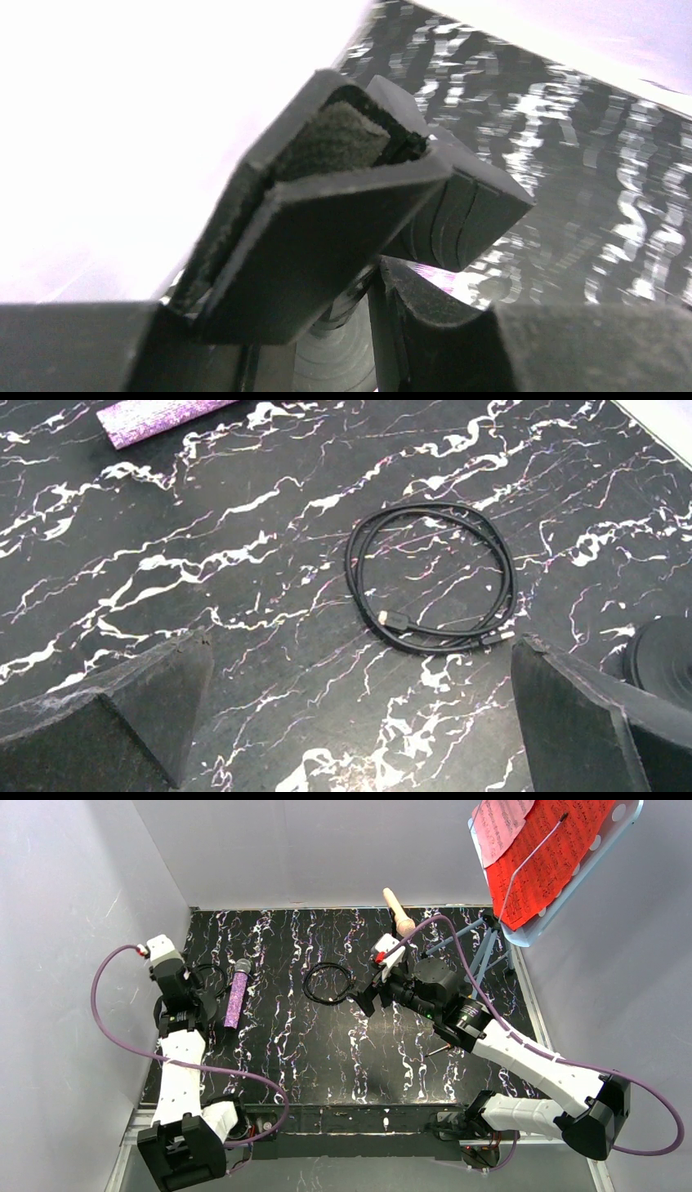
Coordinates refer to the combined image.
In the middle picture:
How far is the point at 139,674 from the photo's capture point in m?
0.11

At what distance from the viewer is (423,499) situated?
51.5 centimetres

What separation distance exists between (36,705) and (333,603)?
37.0cm

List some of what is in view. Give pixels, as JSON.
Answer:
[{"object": "coiled black cable", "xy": [432, 574]}]

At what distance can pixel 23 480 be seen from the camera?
50.0 cm

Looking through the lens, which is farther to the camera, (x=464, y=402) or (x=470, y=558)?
(x=464, y=402)

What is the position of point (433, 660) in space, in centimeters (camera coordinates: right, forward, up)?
(7.3, 44.4, -5.4)

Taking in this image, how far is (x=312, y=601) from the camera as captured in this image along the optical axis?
0.46 metres

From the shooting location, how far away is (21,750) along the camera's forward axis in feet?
0.25

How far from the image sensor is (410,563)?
1.584 feet

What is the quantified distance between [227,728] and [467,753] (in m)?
0.18

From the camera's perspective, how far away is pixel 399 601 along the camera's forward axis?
1.532ft

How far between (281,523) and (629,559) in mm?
334

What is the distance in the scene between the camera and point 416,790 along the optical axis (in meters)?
0.40

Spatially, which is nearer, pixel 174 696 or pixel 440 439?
pixel 174 696

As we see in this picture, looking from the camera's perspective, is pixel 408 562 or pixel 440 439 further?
pixel 440 439

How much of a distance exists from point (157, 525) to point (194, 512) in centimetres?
3.4

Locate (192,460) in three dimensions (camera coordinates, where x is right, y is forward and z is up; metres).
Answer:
(-0.146, 0.519, 0.130)
